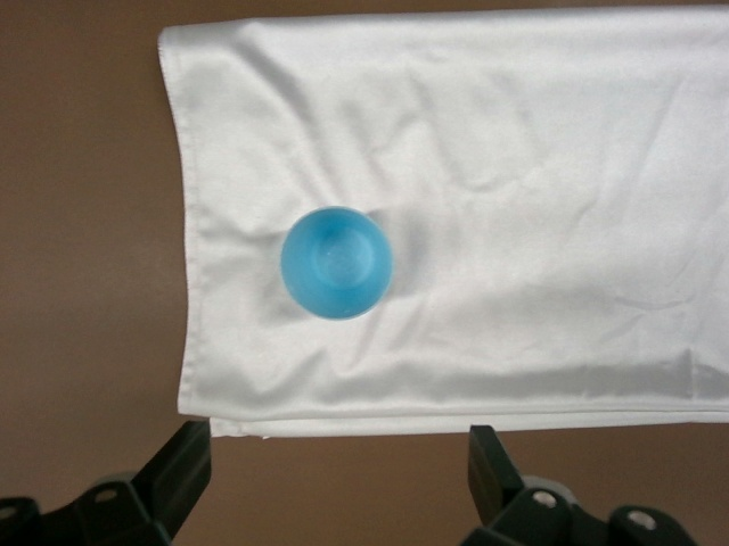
how far apart the blue cup at (335, 255) and the cloth at (535, 156)
I need it in centimeters. A rough figure will do. Digits only. -> 19
will need to grip the blue cup, how wide is it
I need it in centimeters. A rough figure will do. Digits only. -> 8
